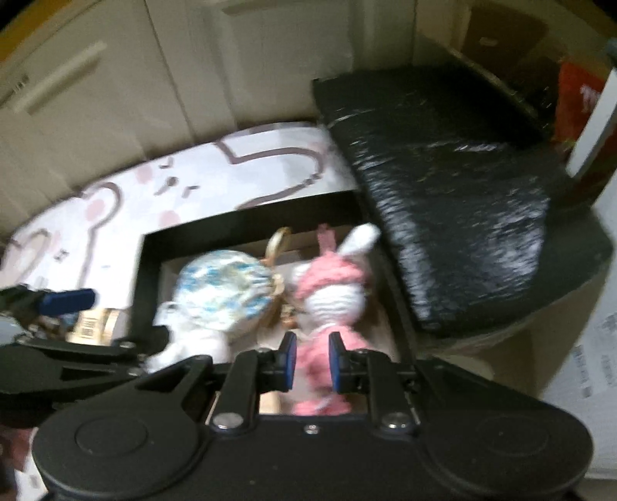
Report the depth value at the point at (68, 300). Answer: The camera is 0.159m from the point at (68, 300).
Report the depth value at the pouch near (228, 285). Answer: The camera is 0.236m from the pouch near (228, 285).
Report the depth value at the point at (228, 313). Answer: The camera is 0.216m from the point at (228, 313).
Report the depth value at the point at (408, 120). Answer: The camera is 0.257m from the point at (408, 120).
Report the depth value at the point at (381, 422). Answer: The camera is 0.055m from the point at (381, 422).
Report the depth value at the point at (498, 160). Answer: The camera is 0.219m from the point at (498, 160).
